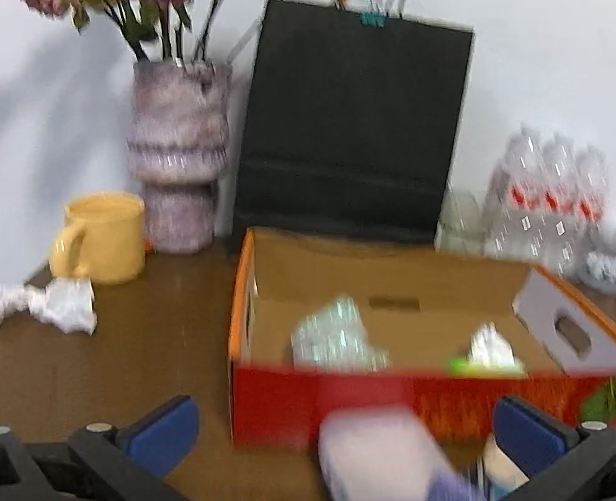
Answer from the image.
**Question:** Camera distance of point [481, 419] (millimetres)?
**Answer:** Its depth is about 289 millimetres.

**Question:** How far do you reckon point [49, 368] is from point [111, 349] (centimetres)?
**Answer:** Around 6.0 centimetres.

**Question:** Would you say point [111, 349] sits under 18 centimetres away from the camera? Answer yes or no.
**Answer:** no

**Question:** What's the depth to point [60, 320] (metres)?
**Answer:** I'd estimate 0.383 metres.

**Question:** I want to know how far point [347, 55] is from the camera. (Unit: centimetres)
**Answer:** Approximately 51.3 centimetres.

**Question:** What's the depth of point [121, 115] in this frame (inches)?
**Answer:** Roughly 24.7 inches from the viewpoint.

